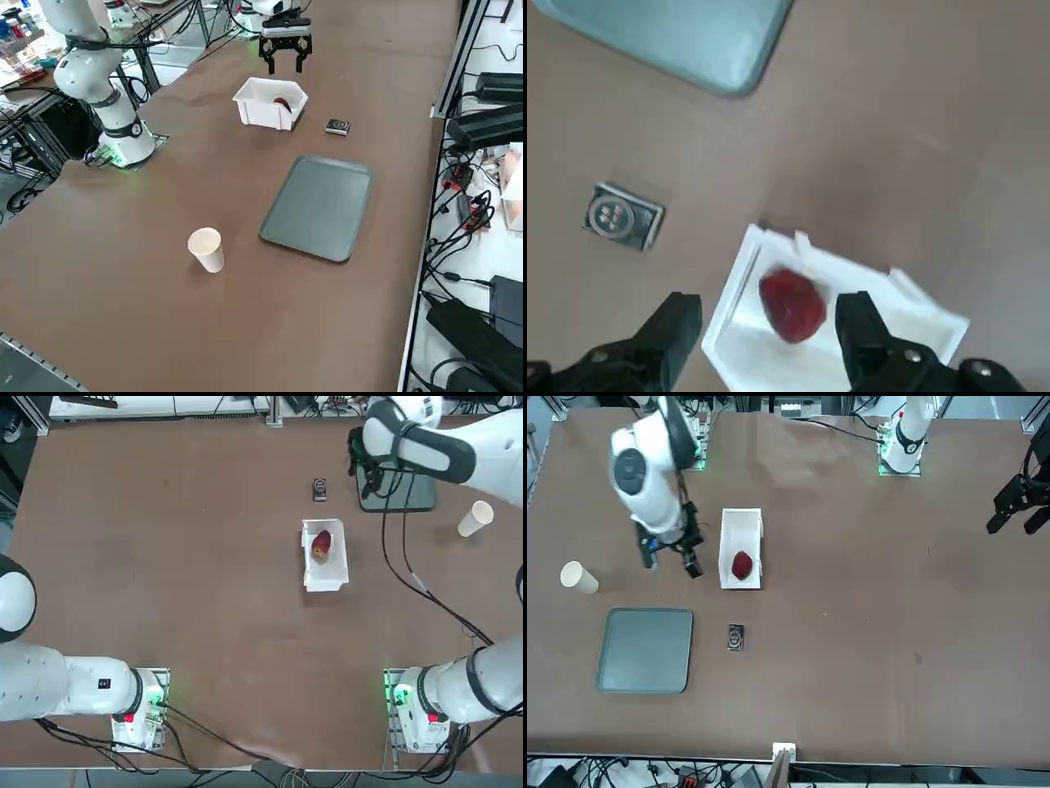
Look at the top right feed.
Query: Planning a pinch grasp on the red apple near 793,304: how wide is it in inches? Leave out the unit.
Result: 2.5
